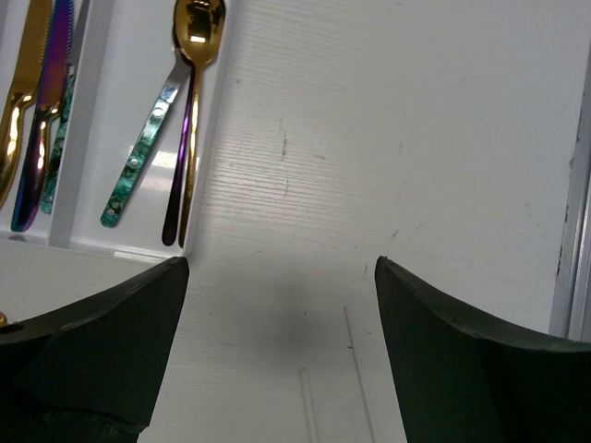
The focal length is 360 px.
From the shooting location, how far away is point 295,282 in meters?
0.32

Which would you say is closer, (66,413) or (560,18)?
(66,413)

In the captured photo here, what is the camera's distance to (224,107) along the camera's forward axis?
313mm

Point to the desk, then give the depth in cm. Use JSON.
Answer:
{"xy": [416, 138], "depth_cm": 32.8}

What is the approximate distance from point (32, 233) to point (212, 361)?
0.18 meters

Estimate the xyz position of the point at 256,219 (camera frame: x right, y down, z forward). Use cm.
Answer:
(-3.5, -0.7, 31.7)

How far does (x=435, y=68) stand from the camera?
1.081 feet

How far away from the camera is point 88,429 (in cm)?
8.2

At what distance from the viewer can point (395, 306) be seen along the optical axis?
0.399 ft

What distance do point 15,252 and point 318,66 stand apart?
30.3 cm

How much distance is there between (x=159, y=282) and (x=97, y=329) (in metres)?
0.04

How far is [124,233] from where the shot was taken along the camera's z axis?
30.3 centimetres

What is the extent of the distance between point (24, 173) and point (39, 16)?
129 millimetres

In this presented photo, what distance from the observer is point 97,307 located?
0.09 metres

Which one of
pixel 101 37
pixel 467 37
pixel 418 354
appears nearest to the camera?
pixel 418 354

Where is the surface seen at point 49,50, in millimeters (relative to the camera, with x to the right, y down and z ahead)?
(-201, -144, 291)

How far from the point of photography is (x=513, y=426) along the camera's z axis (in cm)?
6.1

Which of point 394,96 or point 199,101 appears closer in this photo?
point 199,101
